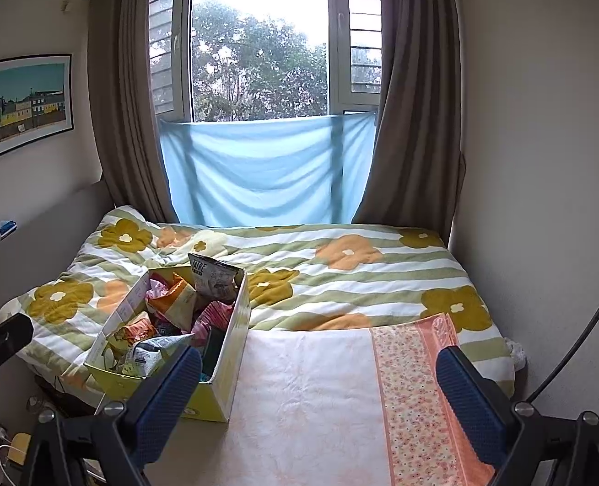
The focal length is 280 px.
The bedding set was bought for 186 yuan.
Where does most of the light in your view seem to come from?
Daylight through the window

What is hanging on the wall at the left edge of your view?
A framed picture

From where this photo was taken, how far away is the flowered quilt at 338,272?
110.2 centimeters

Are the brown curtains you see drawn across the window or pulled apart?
The brown curtains are pulled apart to either side of the window.

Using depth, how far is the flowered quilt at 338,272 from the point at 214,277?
66.8 centimeters

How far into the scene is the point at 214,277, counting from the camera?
51.6 centimeters

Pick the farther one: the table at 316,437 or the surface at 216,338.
the surface at 216,338

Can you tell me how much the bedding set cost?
The bedding set cost 186 yuan.

